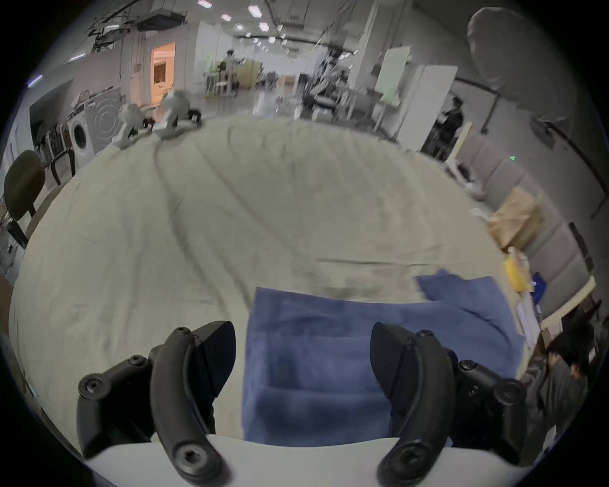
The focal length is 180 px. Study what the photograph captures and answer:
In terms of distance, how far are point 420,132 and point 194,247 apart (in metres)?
3.30

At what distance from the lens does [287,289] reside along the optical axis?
0.617ft

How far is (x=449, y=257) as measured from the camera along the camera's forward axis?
0.28 meters

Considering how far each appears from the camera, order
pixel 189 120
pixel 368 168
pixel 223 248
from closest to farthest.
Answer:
pixel 223 248 → pixel 368 168 → pixel 189 120

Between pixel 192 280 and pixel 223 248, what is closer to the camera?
pixel 192 280

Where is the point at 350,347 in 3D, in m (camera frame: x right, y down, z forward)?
(0.045, 0.101, 0.154)

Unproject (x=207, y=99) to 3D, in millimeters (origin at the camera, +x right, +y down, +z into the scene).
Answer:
(-2646, -3987, 3398)

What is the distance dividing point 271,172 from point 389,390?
0.36m

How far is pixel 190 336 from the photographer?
6.8 cm

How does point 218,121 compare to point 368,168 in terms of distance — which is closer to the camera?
point 368,168

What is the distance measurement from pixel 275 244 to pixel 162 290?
149 millimetres

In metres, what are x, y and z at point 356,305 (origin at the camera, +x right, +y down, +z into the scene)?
(0.057, 0.068, 0.188)

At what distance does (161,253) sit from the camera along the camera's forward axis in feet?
0.60

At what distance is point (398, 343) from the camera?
7.4 centimetres

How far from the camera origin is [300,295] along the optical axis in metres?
0.18

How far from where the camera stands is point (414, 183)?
44.6 cm

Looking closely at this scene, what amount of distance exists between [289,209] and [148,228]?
222mm

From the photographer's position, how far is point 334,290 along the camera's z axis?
0.650 feet

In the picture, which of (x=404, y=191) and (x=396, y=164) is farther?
(x=396, y=164)

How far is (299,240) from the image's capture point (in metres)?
0.23

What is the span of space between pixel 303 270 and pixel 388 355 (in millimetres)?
140

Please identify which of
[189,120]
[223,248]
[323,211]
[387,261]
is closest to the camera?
[223,248]
